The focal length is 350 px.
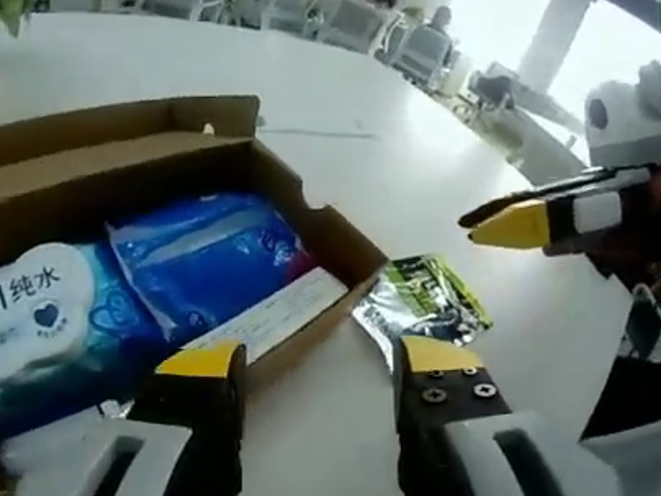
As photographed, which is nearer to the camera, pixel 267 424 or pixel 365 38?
pixel 267 424

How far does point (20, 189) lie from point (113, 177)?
68mm

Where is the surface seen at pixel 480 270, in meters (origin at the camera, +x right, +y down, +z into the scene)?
(0.196, 0.035, 0.427)

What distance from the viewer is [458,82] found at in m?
4.01

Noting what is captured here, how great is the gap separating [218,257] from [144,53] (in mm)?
550

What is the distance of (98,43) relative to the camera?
0.48 meters

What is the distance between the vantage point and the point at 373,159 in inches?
20.91

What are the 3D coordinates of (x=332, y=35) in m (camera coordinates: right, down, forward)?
(0.041, -1.735, 2.470)

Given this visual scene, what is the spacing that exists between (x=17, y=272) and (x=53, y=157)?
0.505 ft

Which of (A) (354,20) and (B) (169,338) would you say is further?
(A) (354,20)

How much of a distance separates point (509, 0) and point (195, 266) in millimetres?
5592

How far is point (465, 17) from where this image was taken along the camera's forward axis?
409.4 cm

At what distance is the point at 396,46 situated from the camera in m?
2.82

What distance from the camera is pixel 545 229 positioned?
169 millimetres

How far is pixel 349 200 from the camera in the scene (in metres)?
0.43

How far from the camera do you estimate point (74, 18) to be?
53.5 centimetres

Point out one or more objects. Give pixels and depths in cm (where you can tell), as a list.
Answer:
- green-and-black foil pouch (426, 302): 34.8 cm
- white-and-blue tissue pack (17, 311)
- white label card (270, 311): 20.0 cm
- blue soft pack (206, 254): 21.6 cm
